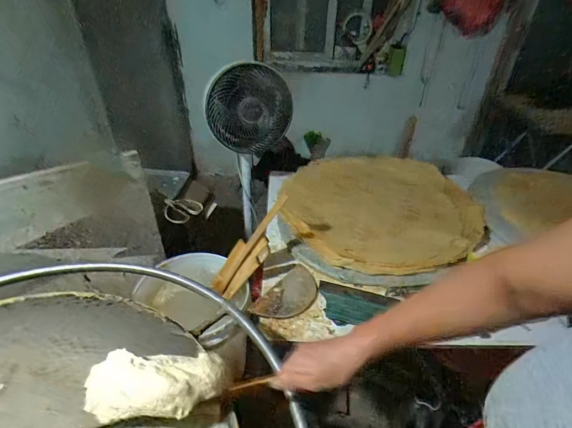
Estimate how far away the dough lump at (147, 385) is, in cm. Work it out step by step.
Edges: (83, 386), (228, 379)
Physical size ≈ 18.8 cm
Size in pixels = √((228 - 83)² + (386 - 379)²) = 145 px
Focal length ≈ 330 px
Distance = focal length × physical size / size in pixels = 330 × 18.8 / 145 = 42.8 cm
